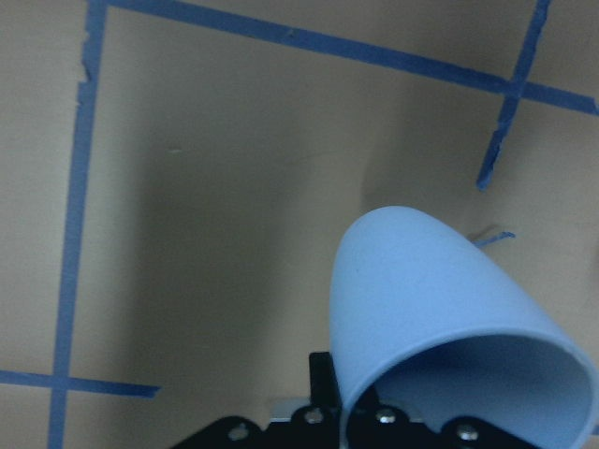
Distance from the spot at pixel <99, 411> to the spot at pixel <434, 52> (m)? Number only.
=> 0.311
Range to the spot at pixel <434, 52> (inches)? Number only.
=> 9.7
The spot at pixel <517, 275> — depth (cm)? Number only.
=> 29.7
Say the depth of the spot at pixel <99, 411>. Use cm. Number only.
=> 29.1
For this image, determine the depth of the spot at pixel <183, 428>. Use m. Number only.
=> 0.303
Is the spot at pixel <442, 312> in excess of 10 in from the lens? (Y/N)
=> N
